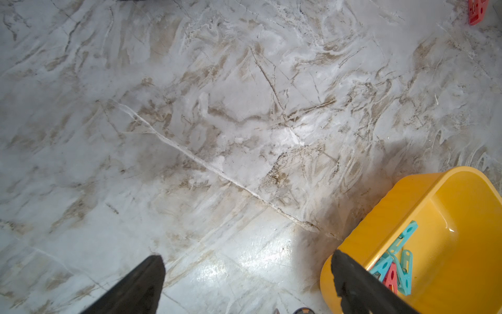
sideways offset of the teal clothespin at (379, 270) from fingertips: right 17.7 cm
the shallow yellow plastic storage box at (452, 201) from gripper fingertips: 33.9 cm
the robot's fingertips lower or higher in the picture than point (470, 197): lower
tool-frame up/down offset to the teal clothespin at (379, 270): down 14.3 cm
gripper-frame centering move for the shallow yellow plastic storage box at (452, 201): right 29.8 cm, down 7.6 cm
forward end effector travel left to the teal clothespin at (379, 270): 8.8 cm
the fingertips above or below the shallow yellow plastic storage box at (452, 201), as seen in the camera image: below
